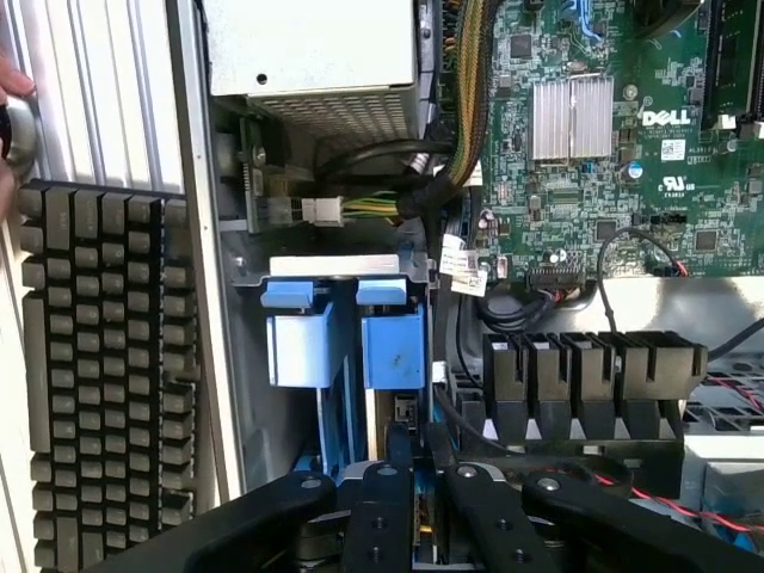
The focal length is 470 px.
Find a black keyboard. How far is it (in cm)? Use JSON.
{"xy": [110, 309], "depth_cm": 30.8}
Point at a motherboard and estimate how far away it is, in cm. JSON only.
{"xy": [618, 125], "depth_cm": 27.2}
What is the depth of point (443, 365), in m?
0.228
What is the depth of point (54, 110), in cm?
32.3
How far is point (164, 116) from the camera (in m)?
0.318
